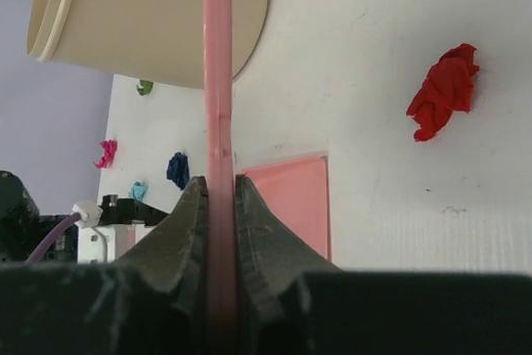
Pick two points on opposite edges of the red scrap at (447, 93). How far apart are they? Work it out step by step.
Real span ≈ 7.3 cm
Edges: (421, 140), (473, 47)
Span in pixels = √((473 - 421)² + (140 - 47)²) = 107 px
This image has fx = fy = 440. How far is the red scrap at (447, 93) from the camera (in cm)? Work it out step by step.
Depth = focal length · real span / span in pixels = 440 · 7.3 / 107 = 30.0 cm
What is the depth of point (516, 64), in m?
0.282
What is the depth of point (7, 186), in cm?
39.4
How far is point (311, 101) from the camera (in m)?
0.449
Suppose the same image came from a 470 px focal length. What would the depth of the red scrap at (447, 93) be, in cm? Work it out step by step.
Depth = focal length · real span / span in pixels = 470 · 7.3 / 107 = 32.1 cm
